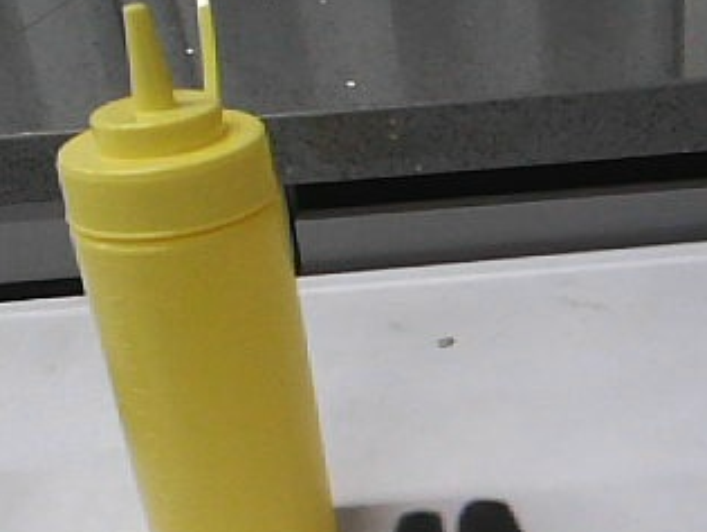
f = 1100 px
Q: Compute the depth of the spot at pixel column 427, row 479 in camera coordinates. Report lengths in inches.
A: 17.3
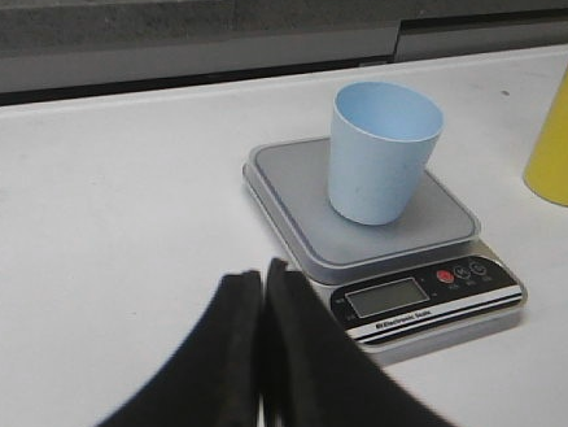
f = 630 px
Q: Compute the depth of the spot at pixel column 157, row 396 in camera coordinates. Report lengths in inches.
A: 3.1
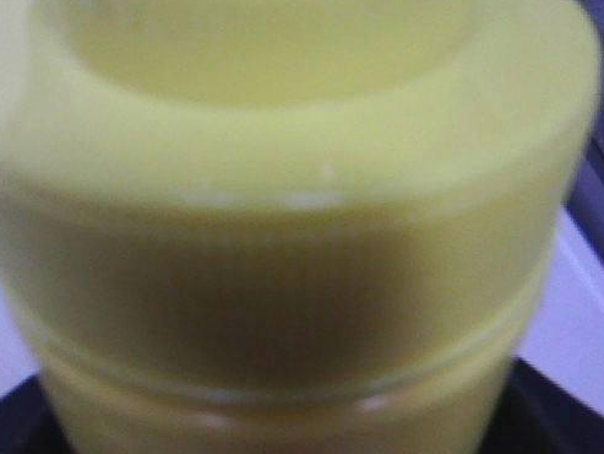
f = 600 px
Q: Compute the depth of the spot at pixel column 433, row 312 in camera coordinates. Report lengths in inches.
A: 5.7
